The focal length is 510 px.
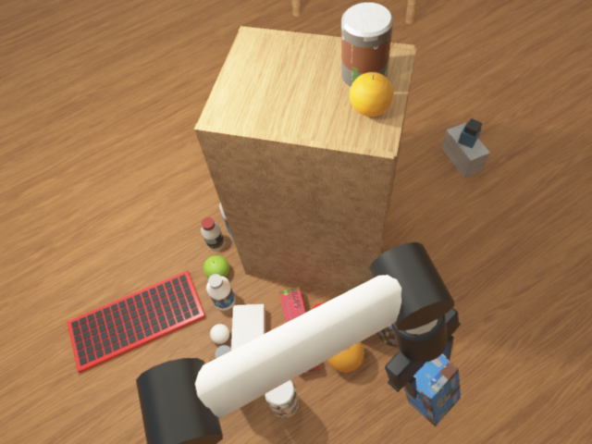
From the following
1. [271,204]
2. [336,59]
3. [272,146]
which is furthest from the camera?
[271,204]

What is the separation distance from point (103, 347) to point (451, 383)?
77.2 centimetres

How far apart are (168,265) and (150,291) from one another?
86 mm

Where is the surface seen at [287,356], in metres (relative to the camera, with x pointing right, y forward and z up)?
(-0.009, 0.495, -0.131)

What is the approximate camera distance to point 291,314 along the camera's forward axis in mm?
1136

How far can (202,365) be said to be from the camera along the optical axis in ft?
1.632

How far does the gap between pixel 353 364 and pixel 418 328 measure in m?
0.487

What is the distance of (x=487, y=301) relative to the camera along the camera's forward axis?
1.160 metres

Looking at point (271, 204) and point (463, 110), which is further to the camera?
point (463, 110)

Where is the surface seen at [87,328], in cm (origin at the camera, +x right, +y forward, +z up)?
(-48.2, 117.2, -24.7)

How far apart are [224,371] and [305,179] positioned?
0.416 m

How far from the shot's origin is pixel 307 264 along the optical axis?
3.613 feet

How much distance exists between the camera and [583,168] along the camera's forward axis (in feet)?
4.358

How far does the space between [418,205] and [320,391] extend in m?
0.530

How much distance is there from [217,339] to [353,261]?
13.80 inches

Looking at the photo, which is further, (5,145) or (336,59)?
(5,145)

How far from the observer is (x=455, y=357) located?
1.099 meters

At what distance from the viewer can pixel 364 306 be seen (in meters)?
0.524

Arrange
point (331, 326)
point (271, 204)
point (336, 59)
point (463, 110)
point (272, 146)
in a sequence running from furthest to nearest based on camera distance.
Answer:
1. point (463, 110)
2. point (271, 204)
3. point (336, 59)
4. point (272, 146)
5. point (331, 326)

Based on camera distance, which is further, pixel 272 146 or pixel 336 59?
pixel 336 59

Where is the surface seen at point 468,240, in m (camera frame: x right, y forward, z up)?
(0.422, 1.243, -0.044)

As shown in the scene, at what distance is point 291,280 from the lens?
1200mm

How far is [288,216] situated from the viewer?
0.948 metres
